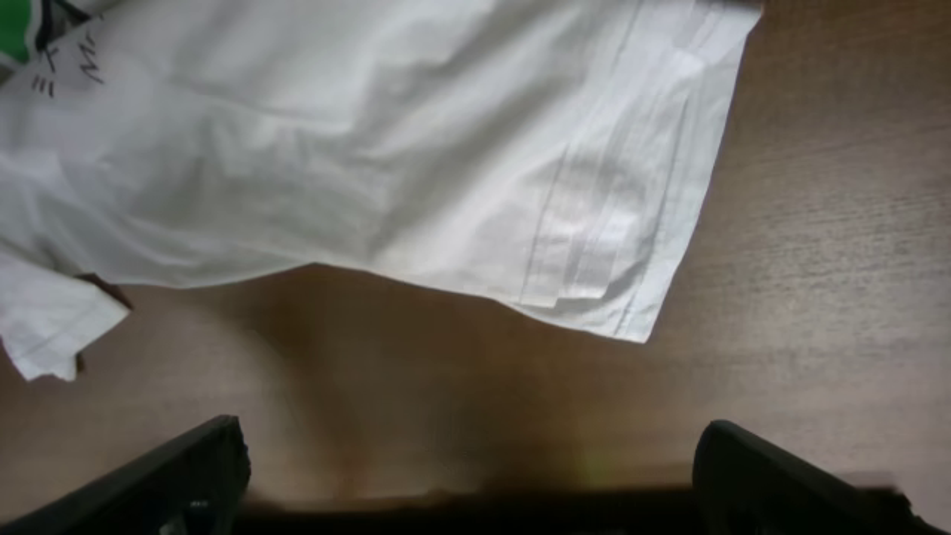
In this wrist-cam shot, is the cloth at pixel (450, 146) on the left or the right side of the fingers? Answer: left
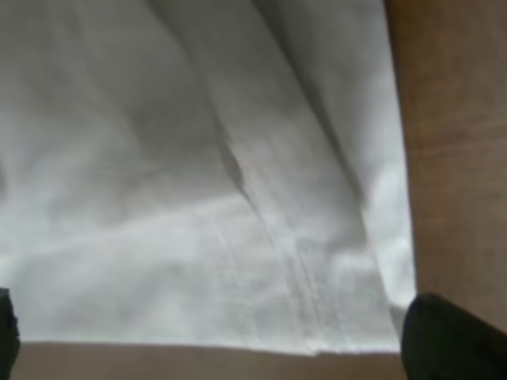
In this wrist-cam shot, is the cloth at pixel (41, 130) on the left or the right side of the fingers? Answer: left
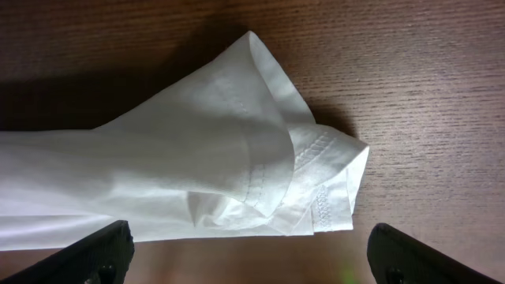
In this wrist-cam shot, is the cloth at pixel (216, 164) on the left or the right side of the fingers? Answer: left
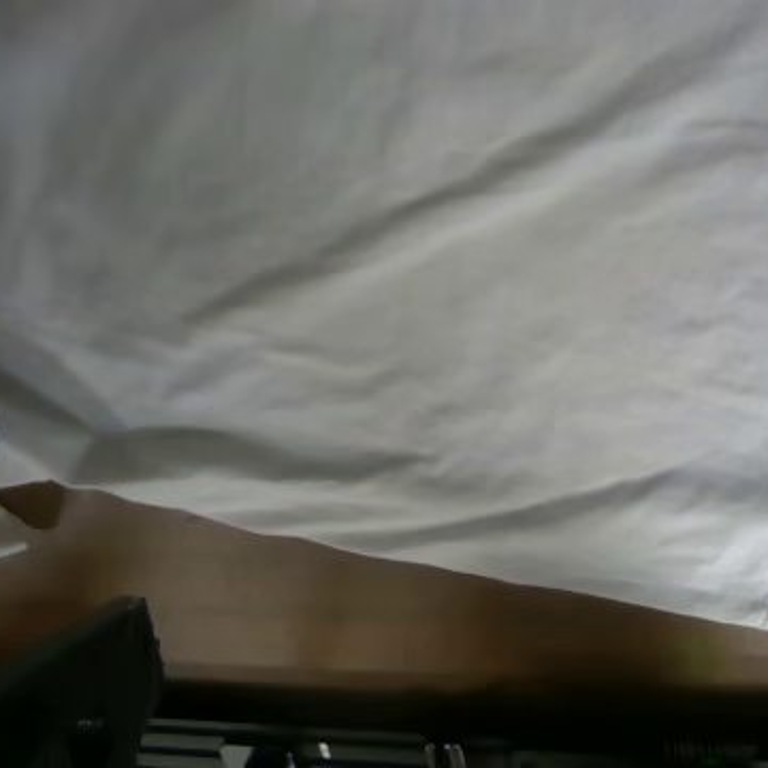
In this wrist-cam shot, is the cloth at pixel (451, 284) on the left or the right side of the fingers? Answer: left
